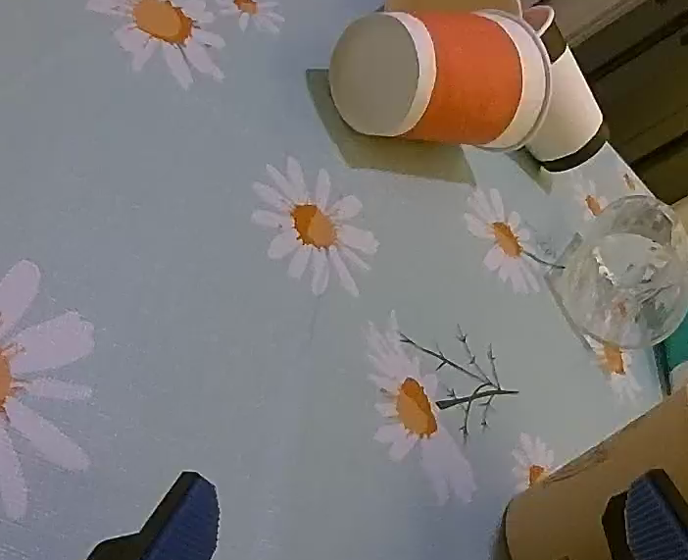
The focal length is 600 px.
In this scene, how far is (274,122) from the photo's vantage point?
238mm

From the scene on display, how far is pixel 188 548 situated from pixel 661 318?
33.9cm

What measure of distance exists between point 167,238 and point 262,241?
0.120 ft

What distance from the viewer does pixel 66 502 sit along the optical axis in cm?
12.8

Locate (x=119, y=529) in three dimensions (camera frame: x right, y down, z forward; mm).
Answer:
(-57, 60, 134)

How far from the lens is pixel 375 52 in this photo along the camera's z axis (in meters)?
0.244

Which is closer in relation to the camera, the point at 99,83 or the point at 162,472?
the point at 162,472

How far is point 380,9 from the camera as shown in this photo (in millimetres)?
345

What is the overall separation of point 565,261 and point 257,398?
24.5cm

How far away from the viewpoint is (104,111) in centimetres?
18.6

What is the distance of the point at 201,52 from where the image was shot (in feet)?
0.749

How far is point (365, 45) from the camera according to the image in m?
0.247

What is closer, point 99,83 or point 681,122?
point 99,83

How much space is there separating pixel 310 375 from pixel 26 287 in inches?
3.68

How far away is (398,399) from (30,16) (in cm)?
19.3

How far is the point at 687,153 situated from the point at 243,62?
126.3 cm

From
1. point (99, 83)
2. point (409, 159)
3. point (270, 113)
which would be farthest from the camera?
point (409, 159)

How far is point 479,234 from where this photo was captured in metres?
0.303

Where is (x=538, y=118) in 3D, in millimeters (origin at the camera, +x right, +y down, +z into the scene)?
(97, -84, 291)

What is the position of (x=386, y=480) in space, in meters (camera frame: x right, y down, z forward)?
(0.013, 0.067, 0.195)

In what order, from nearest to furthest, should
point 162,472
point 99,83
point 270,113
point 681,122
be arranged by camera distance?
point 162,472, point 99,83, point 270,113, point 681,122

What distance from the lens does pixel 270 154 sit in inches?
9.01

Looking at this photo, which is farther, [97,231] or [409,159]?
[409,159]
